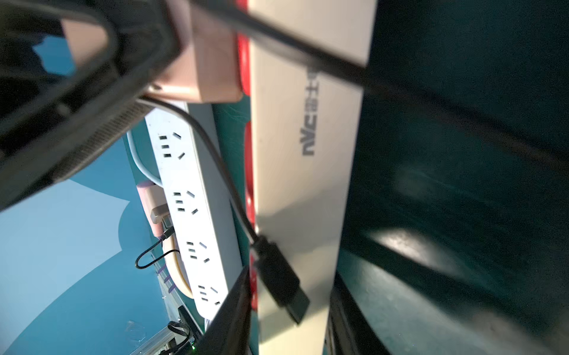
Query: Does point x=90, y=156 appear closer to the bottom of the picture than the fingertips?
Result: no
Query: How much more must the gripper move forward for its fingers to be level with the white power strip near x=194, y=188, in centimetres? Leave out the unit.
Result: 6.2
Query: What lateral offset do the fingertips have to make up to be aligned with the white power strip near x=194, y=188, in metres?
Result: left by 0.071
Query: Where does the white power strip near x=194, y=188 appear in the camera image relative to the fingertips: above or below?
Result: above
